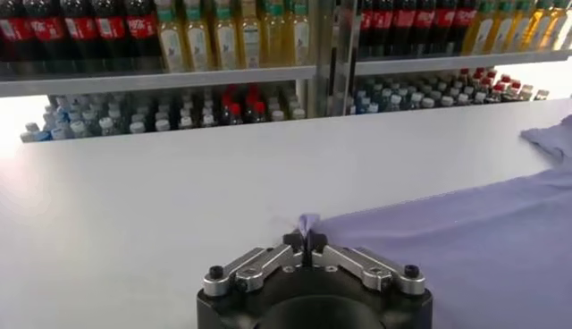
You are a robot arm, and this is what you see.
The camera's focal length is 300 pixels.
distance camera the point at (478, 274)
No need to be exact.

~20 cm

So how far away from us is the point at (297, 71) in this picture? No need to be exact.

~87 cm

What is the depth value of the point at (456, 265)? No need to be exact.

~21 cm

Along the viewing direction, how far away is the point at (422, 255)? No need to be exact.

~24 cm

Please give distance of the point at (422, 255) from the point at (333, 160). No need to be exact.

~13 cm

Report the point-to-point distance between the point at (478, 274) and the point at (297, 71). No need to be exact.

~77 cm

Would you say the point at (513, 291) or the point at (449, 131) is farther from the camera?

The point at (449, 131)

